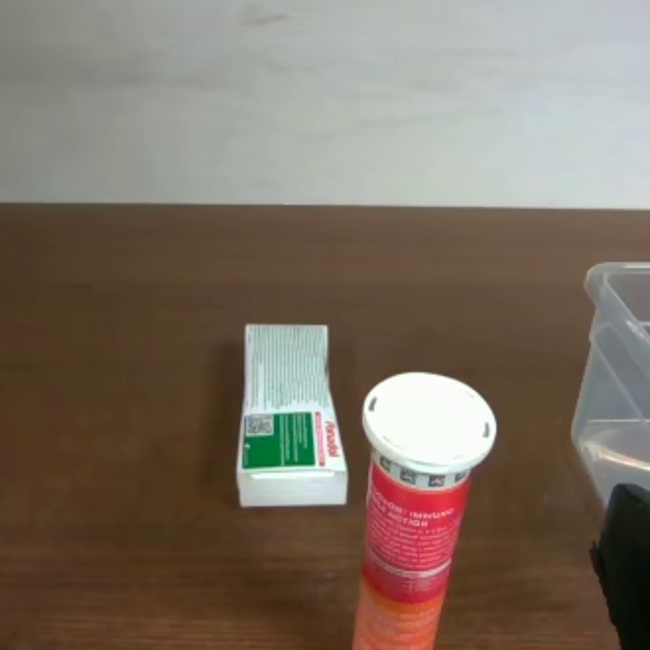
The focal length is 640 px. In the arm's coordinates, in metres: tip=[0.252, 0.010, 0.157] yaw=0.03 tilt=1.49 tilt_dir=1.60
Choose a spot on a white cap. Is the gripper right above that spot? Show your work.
White cap: at (428, 420)
Spot straight below the gripper: below the picture
Error right in the picture ≈ 0.035 m
Error up in the picture ≈ 0.059 m
Picture right, in the arm's axes = (cos(yaw), sin(yaw)) = (cos(0.03), sin(0.03)) = (1.000, 0.030)
Picture up, in the arm's axes = (-sin(yaw), cos(yaw)) = (-0.030, 1.000)
Move = error right * picture right + error up * picture up = 0.035 * (1.000, 0.030) + 0.059 * (-0.030, 1.000) = (0.033, 0.060) m
New position = tip + move = (0.252, 0.010) + (0.033, 0.060) = (0.285, 0.070) m
Distance to move = sqrt(0.033^2 + 0.060^2) = 0.068 m
Lined up (within 0.02 m)? 0.068 >= 0.02, so no
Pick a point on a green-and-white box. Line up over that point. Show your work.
Green-and-white box: at (292, 469)
Spot straight below the gripper: below the picture
Error right in the picture ≈ 0.000 m
Error up in the picture ≈ 0.148 m
Picture right, in the arm's axes = (cos(yaw), sin(yaw)) = (cos(0.03), sin(0.03)) = (1.000, 0.030)
Picture up, in the arm's axes = (-sin(yaw), cos(yaw)) = (-0.030, 1.000)
Move = error right * picture right + error up * picture up = 0.000 * (1.000, 0.030) + 0.148 * (-0.030, 1.000) = (-0.004, 0.148) m
New position = tip + move = (0.252, 0.010) + (-0.004, 0.148) = (0.248, 0.158) m
Distance to move = sqrt((-0.004)^2 + 0.148^2) = 0.148 m
Lined up already (within 0.02 m)? 0.148 >= 0.02, so no
